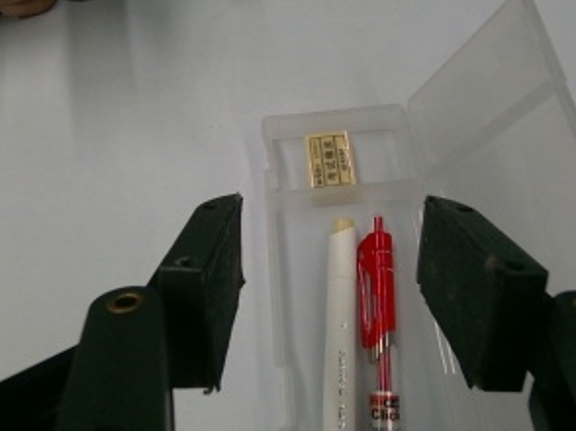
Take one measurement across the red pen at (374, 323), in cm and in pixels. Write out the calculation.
Actual size ≈ 1.4 cm
Edges: (361, 324), (394, 322)
Size in pixels = √((394 − 361)² + (324 − 322)²) = 33 px
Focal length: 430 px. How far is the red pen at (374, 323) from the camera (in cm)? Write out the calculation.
Distance from the camera = focal length × actual size ÷ size in pixels = 430 × 1.4 ÷ 33 = 18.2 cm
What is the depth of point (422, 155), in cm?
20.0
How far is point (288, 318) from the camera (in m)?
0.191
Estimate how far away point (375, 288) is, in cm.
18.3
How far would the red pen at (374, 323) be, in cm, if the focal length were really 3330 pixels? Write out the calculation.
Distance from the camera = focal length × actual size ÷ size in pixels = 3330 × 1.4 ÷ 33 = 141.3 cm
